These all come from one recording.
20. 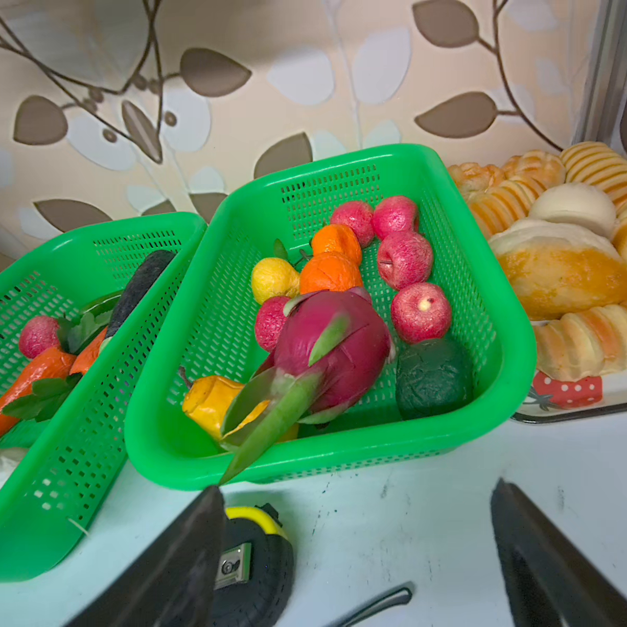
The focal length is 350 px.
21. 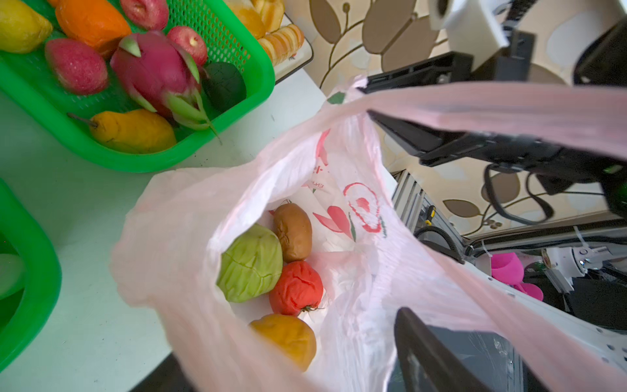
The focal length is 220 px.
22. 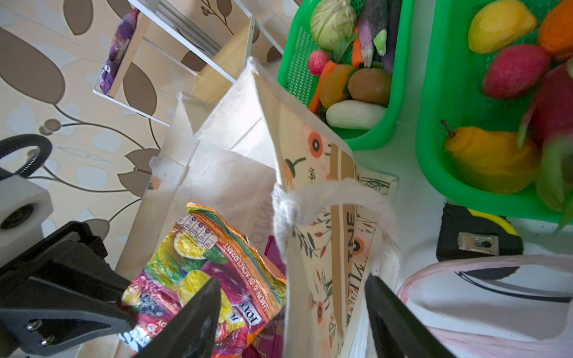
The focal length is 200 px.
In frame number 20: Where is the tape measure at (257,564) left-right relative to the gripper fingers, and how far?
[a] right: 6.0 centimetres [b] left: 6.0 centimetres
[b] left: 6.0 centimetres
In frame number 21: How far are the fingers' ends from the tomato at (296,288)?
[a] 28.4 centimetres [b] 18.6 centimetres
[b] 18.6 centimetres
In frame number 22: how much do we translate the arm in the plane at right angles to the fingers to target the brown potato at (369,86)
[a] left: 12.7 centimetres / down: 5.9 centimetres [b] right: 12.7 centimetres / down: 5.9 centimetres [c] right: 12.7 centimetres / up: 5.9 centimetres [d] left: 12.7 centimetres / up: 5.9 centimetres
[c] right: 12.7 centimetres / up: 5.9 centimetres
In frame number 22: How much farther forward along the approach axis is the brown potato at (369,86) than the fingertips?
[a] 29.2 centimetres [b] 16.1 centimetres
[a] 29.2 centimetres
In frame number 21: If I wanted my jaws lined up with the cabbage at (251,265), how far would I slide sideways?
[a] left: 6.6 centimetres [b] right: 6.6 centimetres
[a] left: 6.6 centimetres
